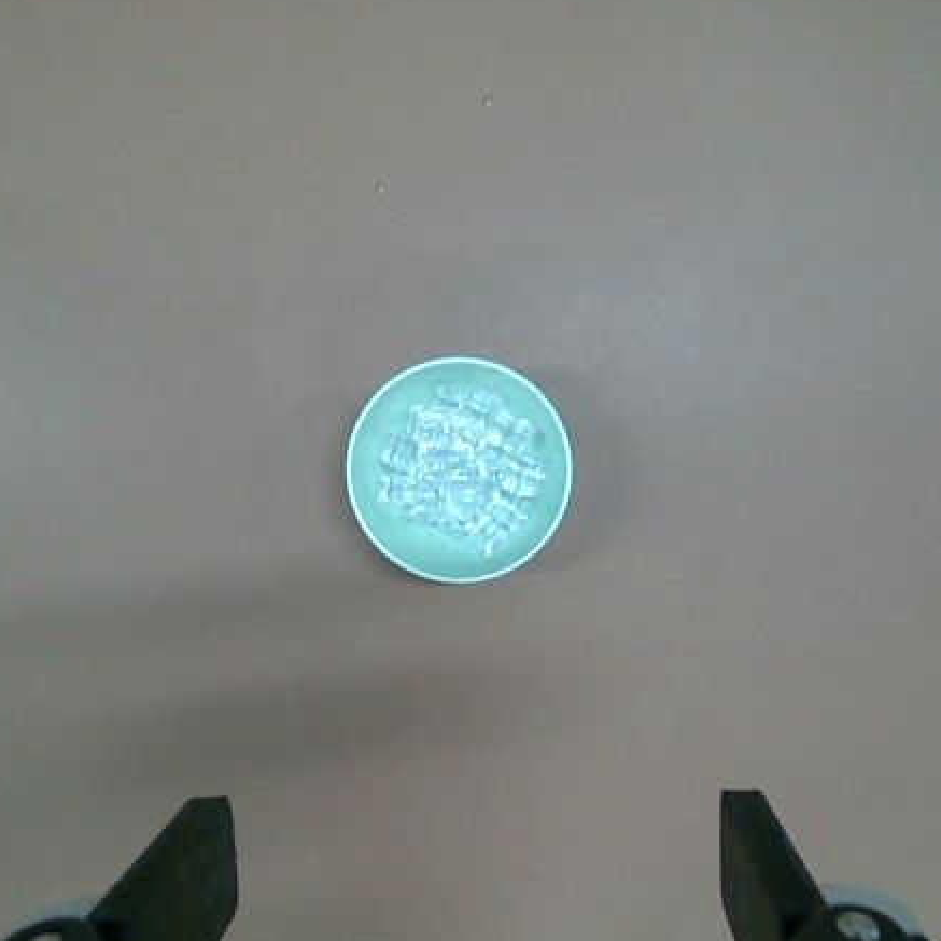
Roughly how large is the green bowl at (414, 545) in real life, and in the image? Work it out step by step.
Real size ≈ 13.6 cm
Edges: (459, 358), (459, 582)
Size in pixels = 582 − 358 = 224 px
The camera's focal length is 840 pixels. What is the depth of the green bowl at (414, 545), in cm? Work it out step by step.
Depth = focal length × real size ÷ size in pixels = 840 × 13.6 ÷ 224 = 51.0 cm
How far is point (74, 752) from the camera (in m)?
0.55
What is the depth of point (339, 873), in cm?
57.0
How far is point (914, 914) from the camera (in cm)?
59.3
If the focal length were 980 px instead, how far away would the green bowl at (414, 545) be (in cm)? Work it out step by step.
Depth = focal length × real size ÷ size in pixels = 980 × 13.6 ÷ 224 = 59.5 cm
